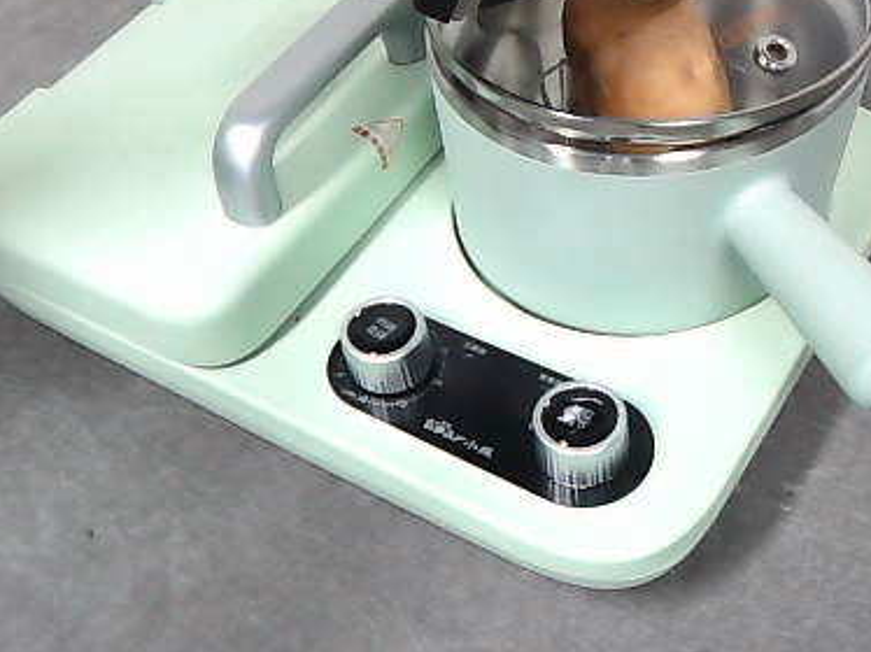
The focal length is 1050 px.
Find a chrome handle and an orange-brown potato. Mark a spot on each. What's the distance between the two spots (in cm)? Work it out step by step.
Chrome handle: pixel (376, 10), depth ≈ 41.5 cm
Orange-brown potato: pixel (639, 45), depth ≈ 36.3 cm
Gap across the image ≈ 10.1 cm
Depth gap = 41.5 - 36.3 = 5.2 cm
Straight-line distance = √(gap across the image² + depth gap²) = √(10.1² + 5.2²) = 11.4 cm
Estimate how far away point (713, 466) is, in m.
0.36
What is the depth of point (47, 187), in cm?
43.6
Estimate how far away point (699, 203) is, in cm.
34.1
